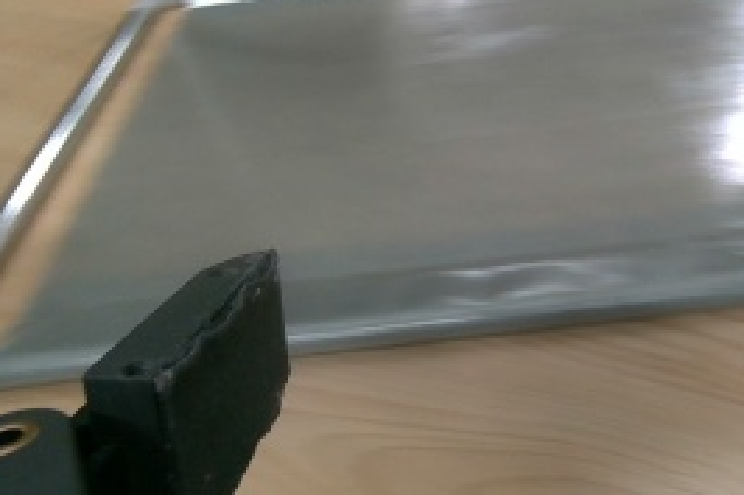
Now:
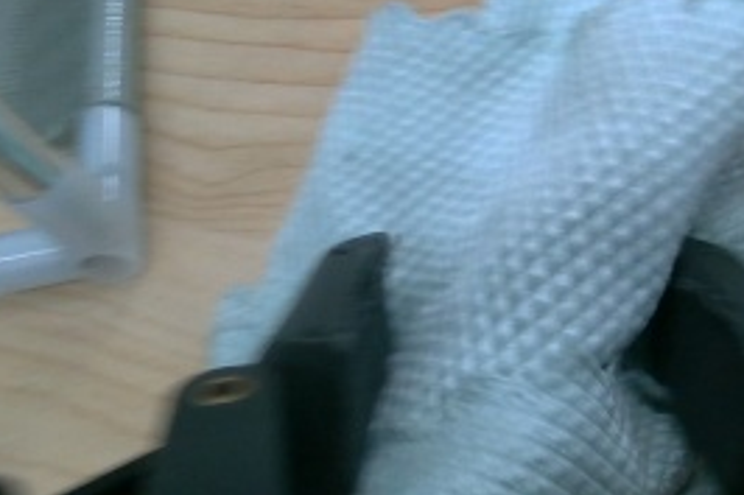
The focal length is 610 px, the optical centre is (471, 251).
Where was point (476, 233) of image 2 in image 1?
out of view
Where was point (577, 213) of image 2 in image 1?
out of view
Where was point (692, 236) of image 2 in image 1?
out of view
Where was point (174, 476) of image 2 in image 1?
on the gripper
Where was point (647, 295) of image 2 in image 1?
out of view
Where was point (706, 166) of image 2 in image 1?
out of view
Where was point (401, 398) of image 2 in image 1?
out of view
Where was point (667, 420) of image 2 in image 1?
out of view
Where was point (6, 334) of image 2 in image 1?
[665, 493]
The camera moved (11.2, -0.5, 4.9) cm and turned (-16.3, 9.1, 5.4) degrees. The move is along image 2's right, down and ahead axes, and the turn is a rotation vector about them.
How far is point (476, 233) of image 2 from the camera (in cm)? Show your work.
In image 1: out of view, so can't triangulate
Estimated depth ≈ 9.3 cm
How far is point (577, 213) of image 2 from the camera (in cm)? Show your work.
In image 1: out of view, so can't triangulate
Estimated depth ≈ 8.3 cm
